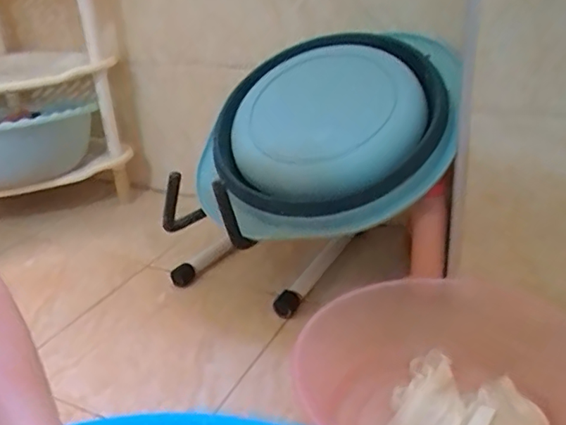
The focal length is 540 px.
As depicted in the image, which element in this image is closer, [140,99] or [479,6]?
[479,6]

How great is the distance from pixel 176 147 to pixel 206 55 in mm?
224

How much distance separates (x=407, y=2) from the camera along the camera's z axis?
854 mm

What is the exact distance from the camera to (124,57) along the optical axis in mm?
1140

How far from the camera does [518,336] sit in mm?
663

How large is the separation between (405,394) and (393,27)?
59.4 centimetres

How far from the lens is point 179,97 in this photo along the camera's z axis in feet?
3.613

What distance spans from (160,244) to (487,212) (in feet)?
1.953

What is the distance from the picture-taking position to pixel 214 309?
821mm

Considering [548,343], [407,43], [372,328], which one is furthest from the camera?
[407,43]

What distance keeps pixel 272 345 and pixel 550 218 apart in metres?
0.403

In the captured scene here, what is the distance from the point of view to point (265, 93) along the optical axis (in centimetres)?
84.5

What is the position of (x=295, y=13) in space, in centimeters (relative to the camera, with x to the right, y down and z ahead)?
(2.1, -33.3, 90.5)

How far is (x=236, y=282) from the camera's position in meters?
0.890

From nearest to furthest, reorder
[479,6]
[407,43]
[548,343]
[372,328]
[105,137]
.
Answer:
1. [479,6]
2. [548,343]
3. [372,328]
4. [407,43]
5. [105,137]

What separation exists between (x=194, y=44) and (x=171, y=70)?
86 millimetres

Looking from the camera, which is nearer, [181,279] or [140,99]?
[181,279]

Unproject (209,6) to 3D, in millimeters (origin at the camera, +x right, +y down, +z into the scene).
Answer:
(-134, -376, 986)

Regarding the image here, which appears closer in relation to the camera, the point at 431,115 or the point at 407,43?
the point at 431,115

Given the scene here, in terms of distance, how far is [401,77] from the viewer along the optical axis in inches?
29.28

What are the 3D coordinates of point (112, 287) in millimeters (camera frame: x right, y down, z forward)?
(-273, 120, 867)

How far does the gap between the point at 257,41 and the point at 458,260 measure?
20.27 inches

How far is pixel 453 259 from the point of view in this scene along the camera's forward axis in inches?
28.94
